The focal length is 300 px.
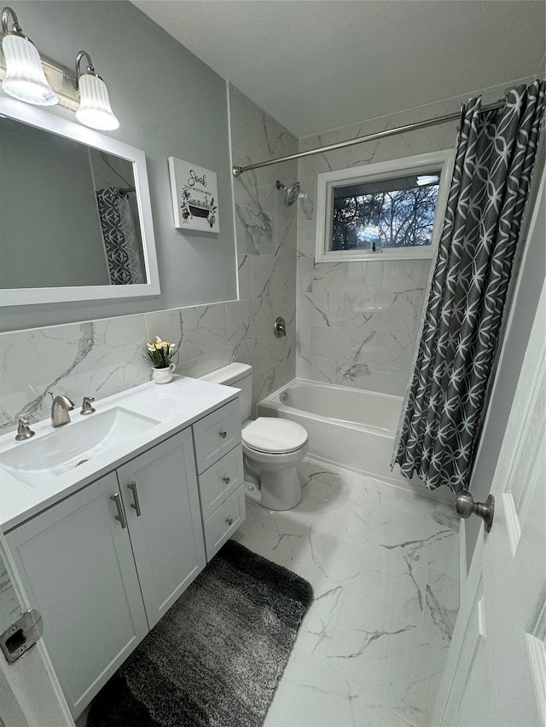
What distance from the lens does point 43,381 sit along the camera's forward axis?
113cm

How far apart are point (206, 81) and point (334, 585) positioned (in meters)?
2.69

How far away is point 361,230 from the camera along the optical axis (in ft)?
8.10

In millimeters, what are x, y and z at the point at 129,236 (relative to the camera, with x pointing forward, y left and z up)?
(1387, 664, 587)

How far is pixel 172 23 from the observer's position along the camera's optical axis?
136cm

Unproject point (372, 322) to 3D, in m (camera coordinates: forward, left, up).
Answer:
(2.52, -0.83, 0.34)

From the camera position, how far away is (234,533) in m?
1.64

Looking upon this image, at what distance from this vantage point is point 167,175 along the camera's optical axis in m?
1.52

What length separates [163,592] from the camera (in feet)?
3.70

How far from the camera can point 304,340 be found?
2887 mm

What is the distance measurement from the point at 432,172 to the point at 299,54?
1181 mm

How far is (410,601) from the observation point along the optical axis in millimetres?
1355

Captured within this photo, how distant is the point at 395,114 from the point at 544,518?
264cm

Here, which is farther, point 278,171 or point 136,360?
point 278,171

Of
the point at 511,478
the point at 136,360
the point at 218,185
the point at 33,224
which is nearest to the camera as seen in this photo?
the point at 511,478

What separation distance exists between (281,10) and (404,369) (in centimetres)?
223

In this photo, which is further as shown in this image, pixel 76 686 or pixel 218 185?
pixel 218 185

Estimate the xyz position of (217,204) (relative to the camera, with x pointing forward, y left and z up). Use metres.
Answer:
(1.81, 0.33, 0.96)

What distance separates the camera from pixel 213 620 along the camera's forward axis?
128cm

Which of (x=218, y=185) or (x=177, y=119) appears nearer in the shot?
(x=177, y=119)

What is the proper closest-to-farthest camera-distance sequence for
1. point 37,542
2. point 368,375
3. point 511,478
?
point 511,478, point 37,542, point 368,375

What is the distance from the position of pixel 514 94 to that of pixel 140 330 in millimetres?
1927

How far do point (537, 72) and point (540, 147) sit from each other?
2.65 feet
